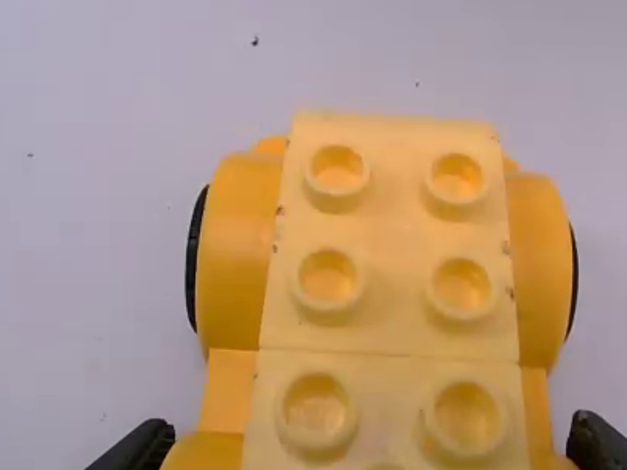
I'm about to grab the yellow studded block seen at [388, 264]. How wide is it? Roughly is fine. Say it as you would aloud.

Twenty-eight millimetres

